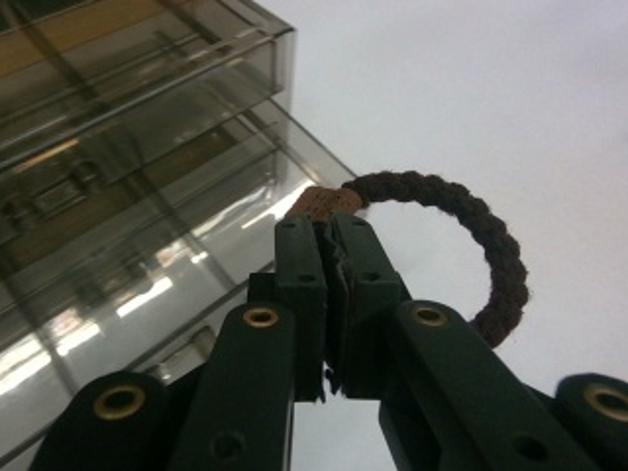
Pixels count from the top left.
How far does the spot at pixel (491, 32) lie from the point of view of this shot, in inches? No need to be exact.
It's 15 inches away.
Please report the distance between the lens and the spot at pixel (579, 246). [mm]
I'd estimate 266 millimeters.
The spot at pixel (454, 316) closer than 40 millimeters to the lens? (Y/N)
N
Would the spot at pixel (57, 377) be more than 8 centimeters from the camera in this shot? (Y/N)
Y
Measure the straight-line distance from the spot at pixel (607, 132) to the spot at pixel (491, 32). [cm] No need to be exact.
About 13 centimeters, straight-line.
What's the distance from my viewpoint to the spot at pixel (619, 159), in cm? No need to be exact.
Around 31 centimeters.
